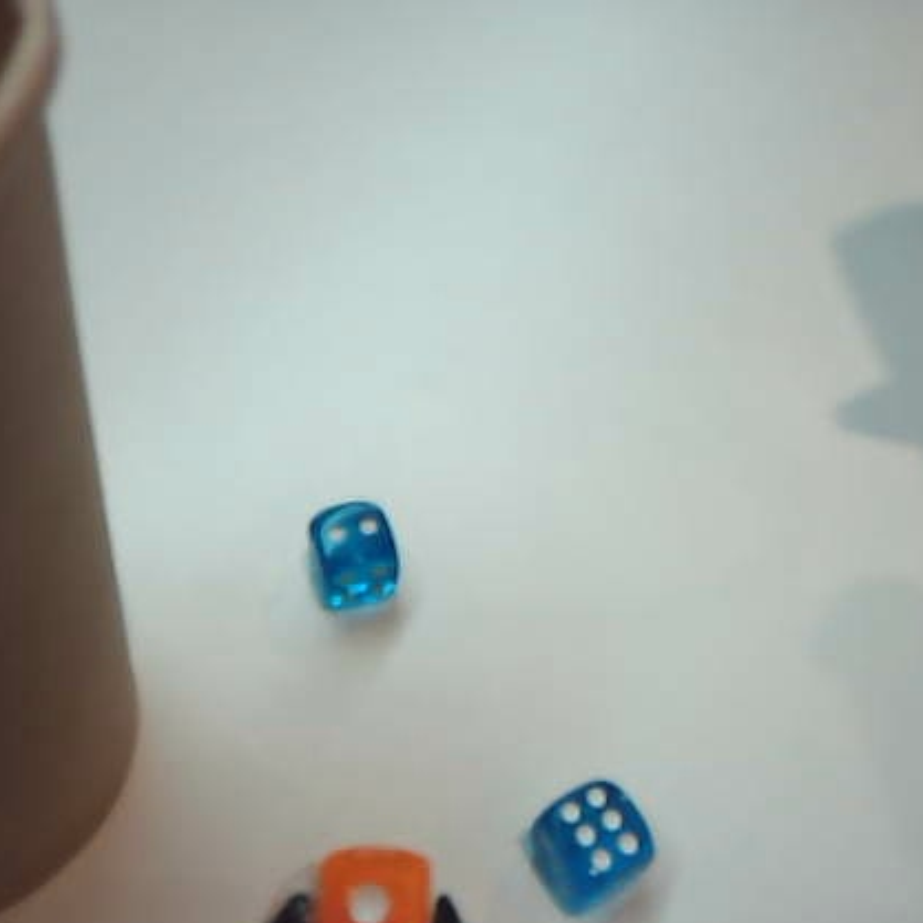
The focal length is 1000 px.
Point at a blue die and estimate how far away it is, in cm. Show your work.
Location: (592, 842)
Edges: (541, 874), (641, 813)
Apparent size = √((641 − 541)² + (874 − 813)²) = 117 px
Actual size ≈ 1.5 cm
Depth = focal length × actual size / apparent size = 1000 × 1.5 / 117 = 12.8 cm
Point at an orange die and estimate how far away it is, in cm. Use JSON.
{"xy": [375, 890], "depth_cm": 10.2}
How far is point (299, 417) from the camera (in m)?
0.174
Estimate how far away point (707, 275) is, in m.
0.205
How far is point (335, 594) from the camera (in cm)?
14.8
